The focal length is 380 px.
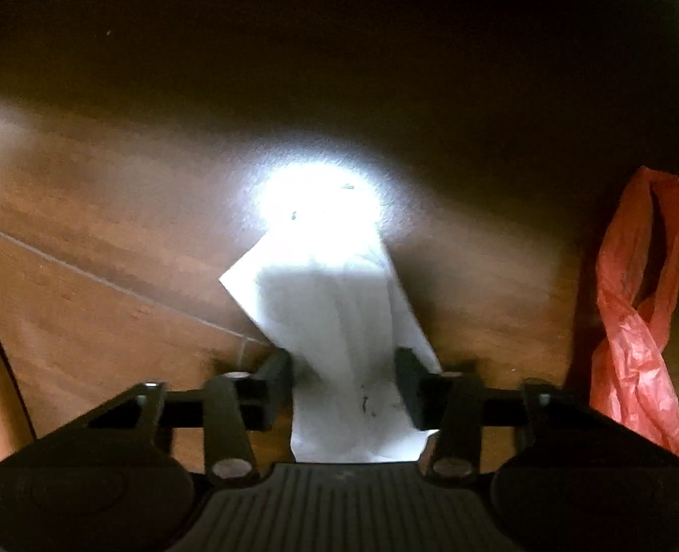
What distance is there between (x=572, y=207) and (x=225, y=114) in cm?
17.1

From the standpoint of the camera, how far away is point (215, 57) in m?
0.15

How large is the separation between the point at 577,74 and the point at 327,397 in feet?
0.67

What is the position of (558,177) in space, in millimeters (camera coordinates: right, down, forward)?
(106, -47, 156)

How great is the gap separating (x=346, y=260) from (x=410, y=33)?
0.11 m

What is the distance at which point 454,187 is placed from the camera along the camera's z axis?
158mm

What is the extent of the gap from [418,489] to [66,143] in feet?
0.72

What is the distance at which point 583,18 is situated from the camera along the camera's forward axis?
144 mm

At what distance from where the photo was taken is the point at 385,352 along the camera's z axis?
154 millimetres

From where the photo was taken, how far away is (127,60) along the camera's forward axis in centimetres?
15.3

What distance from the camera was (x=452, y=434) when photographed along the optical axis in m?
0.07

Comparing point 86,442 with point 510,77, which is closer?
point 86,442

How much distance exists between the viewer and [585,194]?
15.6 cm

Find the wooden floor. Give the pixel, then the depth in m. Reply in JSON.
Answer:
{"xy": [96, 253], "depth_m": 0.165}

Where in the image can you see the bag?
(634, 314)

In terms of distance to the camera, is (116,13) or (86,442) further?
(116,13)

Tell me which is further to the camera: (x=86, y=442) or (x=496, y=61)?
(x=496, y=61)

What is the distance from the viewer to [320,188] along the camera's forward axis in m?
0.16

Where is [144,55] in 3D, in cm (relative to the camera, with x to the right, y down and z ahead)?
(-10.2, -11.3, 15.2)
